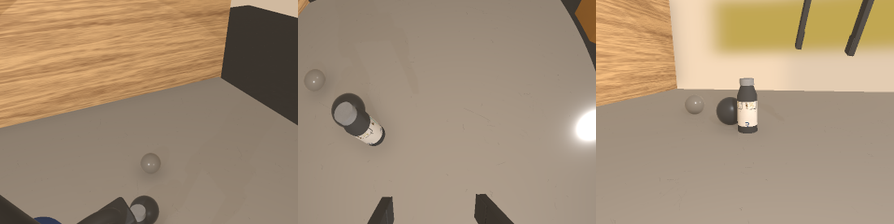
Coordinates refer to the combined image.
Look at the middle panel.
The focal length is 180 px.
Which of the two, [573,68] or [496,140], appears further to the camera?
[573,68]

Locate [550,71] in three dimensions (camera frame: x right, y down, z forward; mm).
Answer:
(240, -103, 367)

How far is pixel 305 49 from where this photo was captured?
0.439m

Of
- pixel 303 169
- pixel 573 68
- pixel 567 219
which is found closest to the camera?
pixel 567 219

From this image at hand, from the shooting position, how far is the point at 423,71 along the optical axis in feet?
1.199

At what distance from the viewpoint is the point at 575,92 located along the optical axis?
346 mm

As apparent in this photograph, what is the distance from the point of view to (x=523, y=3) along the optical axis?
482 mm

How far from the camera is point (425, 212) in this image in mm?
256

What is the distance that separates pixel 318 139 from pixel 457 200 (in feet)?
1.025

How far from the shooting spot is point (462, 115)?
1.062 feet

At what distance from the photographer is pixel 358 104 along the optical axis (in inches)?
11.24

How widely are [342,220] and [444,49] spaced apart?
41.1 cm

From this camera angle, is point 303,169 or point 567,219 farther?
point 303,169

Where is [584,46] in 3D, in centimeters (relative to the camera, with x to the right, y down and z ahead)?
(41.5, -21.4, 41.2)

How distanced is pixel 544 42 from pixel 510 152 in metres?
0.316

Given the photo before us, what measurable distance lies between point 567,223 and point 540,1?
653 mm

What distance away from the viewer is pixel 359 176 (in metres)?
0.281
